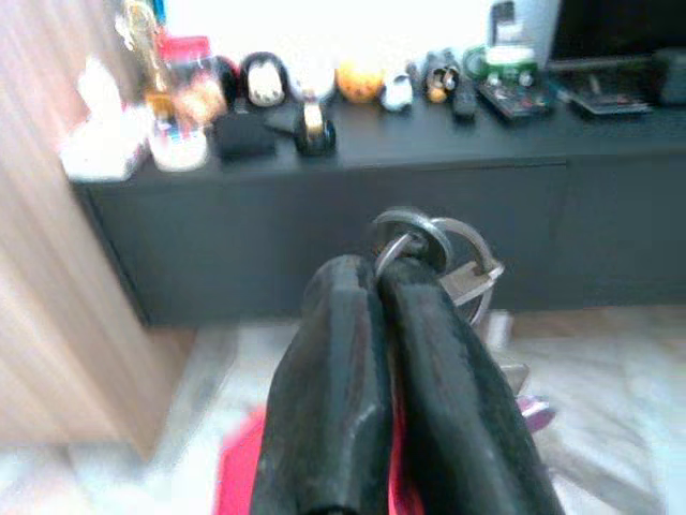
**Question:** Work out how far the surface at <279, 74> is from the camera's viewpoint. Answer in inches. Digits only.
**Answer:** 35.1

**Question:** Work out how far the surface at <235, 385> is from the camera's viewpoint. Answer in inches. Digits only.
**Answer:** 40.4

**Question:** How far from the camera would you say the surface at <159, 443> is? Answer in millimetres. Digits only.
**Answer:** 914

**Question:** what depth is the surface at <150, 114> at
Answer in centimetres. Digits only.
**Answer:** 78.1

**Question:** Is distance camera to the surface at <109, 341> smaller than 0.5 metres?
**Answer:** Nope.

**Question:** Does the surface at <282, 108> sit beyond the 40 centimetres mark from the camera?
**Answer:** Yep.

